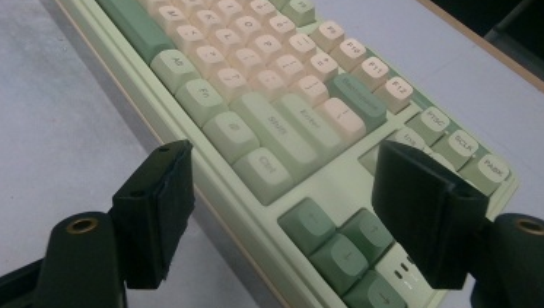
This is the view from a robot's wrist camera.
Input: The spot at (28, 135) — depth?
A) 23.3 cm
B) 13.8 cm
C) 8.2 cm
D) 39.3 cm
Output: B) 13.8 cm
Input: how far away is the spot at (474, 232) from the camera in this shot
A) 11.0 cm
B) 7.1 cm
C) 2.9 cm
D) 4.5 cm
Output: B) 7.1 cm
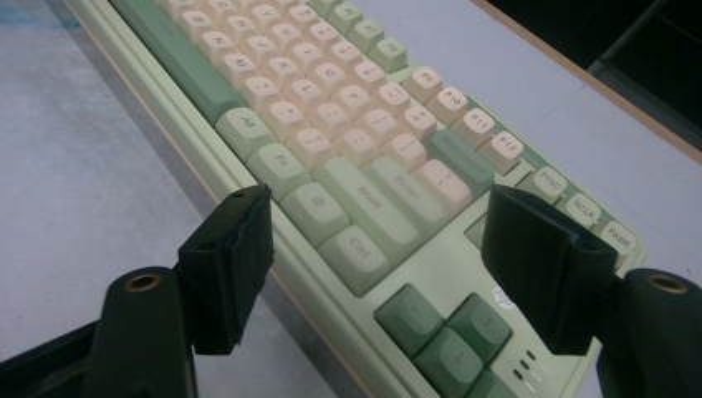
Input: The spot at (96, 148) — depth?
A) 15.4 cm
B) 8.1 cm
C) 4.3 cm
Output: A) 15.4 cm
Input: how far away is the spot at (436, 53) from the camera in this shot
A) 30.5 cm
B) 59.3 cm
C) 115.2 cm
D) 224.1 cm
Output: A) 30.5 cm
